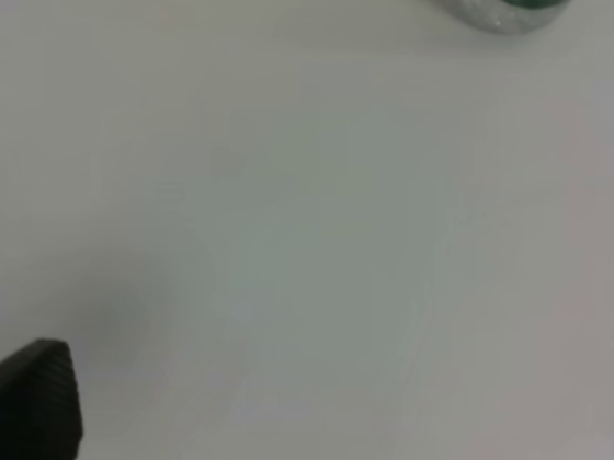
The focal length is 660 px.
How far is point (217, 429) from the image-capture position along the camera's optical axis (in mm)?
245

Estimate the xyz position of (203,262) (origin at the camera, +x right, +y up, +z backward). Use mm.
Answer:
(-42, -13, -269)

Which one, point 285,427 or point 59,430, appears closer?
point 59,430

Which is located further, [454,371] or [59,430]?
[454,371]

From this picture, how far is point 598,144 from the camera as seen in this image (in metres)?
0.310

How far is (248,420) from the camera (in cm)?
24.7

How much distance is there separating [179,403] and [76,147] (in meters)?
0.117

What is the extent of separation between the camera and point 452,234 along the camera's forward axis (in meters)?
0.284

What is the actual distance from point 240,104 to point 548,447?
19.0 cm

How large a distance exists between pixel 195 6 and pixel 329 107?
0.082 metres

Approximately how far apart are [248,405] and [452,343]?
0.084 metres

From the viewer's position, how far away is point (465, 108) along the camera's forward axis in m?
0.311

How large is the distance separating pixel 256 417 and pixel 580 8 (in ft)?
0.839

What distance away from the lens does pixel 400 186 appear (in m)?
0.292

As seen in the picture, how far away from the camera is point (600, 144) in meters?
0.310

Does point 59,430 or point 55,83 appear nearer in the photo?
point 59,430

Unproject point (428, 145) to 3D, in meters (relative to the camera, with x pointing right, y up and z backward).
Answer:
(0.055, 0.038, -0.301)

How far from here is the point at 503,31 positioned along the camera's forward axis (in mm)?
326

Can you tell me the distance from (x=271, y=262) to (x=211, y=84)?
0.293 feet

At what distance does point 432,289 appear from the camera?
27.4 cm

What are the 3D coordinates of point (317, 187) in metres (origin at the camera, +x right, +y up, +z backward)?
(0.005, 0.018, -0.287)
